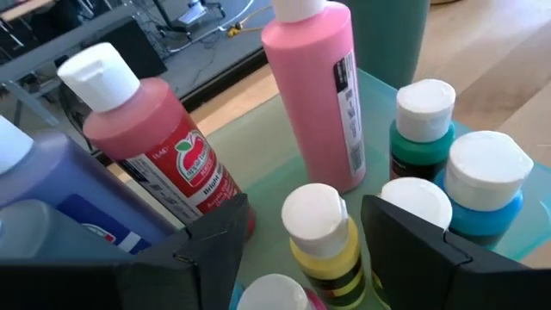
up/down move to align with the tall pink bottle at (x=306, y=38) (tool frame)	6.4 centimeters up
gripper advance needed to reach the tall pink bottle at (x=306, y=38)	5.2 centimeters
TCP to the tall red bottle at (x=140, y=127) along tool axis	3.6 centimeters
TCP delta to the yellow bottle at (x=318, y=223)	0.6 centimeters right, then 0.7 centimeters down, then 0.1 centimeters back
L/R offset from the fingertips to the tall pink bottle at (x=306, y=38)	0.4 centimeters right
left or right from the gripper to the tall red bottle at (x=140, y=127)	left
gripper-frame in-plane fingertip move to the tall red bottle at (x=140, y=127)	7.7 centimeters left, then 2.3 centimeters up
